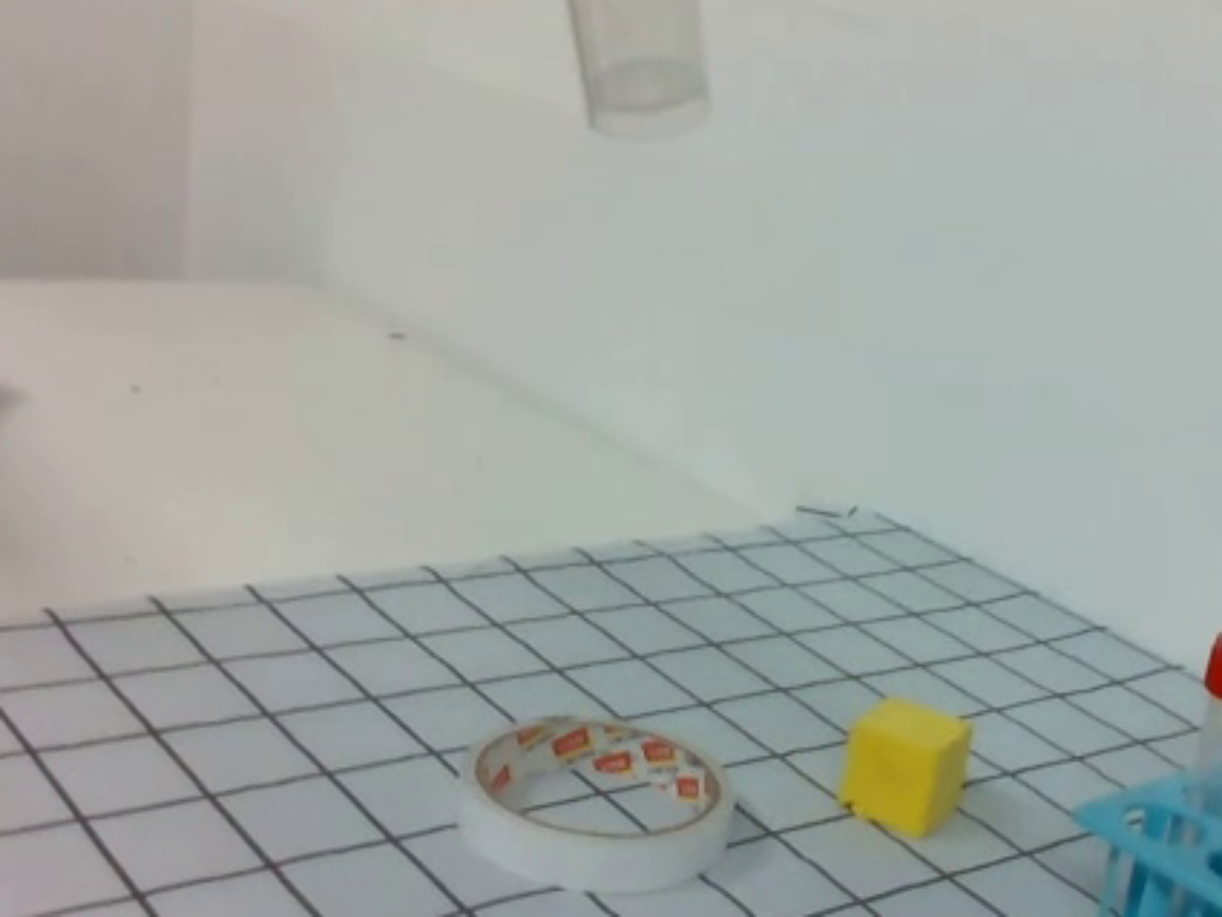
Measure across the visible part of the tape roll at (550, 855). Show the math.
Actual span ~ 8.8 cm
Edges: (462, 791), (730, 821)
Span in pixels = sqrt((730 - 462)**2 + (821 - 791)**2) = 270 px
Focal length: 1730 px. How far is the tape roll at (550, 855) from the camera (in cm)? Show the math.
Distance from the camera = focal length * actual span / span in pixels = 1730 * 8.8 / 270 = 56.4 cm
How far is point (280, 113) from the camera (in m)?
1.353
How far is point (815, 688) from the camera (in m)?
0.725
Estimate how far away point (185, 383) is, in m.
1.094
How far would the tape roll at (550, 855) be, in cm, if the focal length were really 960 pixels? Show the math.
Distance from the camera = focal length * actual span / span in pixels = 960 * 8.8 / 270 = 31.3 cm
